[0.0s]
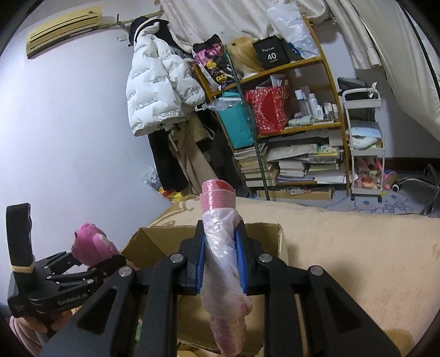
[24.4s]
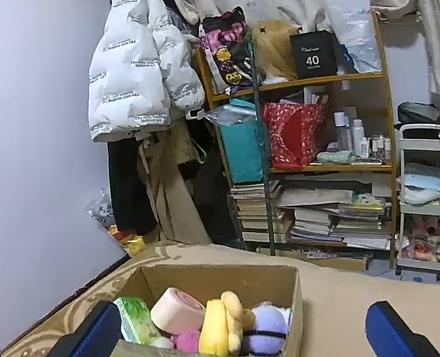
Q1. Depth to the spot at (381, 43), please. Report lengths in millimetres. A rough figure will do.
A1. 763

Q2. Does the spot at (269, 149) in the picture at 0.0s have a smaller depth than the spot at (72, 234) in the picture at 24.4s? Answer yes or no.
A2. Yes.

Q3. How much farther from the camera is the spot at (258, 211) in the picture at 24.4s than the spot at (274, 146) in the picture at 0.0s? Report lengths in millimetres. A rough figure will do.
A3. 241

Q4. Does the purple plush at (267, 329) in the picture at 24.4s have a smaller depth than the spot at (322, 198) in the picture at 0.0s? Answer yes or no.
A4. Yes.

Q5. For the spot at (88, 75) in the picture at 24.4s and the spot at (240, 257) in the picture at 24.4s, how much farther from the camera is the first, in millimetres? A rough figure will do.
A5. 698

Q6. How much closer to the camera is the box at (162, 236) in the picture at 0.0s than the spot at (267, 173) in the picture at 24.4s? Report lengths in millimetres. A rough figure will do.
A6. 811

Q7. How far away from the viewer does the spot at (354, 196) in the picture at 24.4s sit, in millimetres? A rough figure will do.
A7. 1052

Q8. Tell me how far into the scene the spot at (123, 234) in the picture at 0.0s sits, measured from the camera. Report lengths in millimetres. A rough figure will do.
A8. 1128

